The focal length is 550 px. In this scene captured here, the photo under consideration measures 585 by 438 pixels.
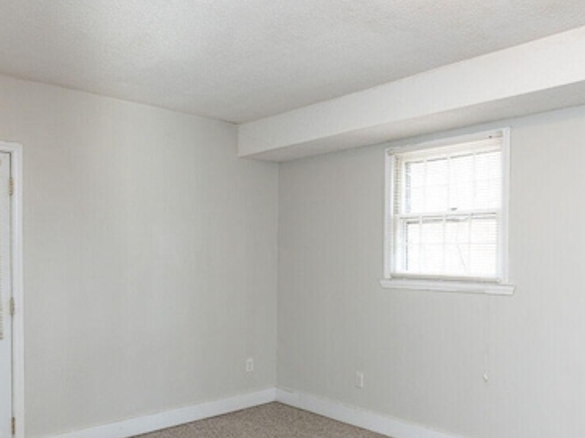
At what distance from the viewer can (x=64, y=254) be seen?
410 centimetres

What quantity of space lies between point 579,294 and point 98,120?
11.7 feet

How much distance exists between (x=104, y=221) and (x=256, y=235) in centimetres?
145

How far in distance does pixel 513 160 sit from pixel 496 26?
3.41ft

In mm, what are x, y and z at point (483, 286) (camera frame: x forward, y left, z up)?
(3703, -1321, -471)

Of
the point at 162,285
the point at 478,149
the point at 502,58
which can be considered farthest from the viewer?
the point at 162,285

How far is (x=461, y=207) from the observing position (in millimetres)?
3931

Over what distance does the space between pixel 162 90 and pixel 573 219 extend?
2.94m

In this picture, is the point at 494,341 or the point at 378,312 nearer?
the point at 494,341

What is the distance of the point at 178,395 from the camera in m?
4.62

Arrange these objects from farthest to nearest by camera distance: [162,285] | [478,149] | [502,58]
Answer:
[162,285] → [478,149] → [502,58]

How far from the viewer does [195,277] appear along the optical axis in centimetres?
478

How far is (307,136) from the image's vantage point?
14.5 ft

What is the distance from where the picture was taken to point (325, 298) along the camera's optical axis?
489cm

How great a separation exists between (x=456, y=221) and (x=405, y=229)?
1.59 ft

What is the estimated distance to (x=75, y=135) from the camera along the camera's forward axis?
4.21m

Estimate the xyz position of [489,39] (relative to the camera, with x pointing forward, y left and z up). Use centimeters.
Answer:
(303, -108, 97)

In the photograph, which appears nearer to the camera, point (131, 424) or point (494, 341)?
point (494, 341)

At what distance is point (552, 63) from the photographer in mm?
2959

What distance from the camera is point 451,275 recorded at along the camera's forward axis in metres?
3.94

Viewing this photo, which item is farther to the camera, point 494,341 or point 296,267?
point 296,267

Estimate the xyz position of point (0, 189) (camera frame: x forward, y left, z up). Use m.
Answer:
(3.88, 1.95, 0.19)

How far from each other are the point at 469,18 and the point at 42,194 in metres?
3.03
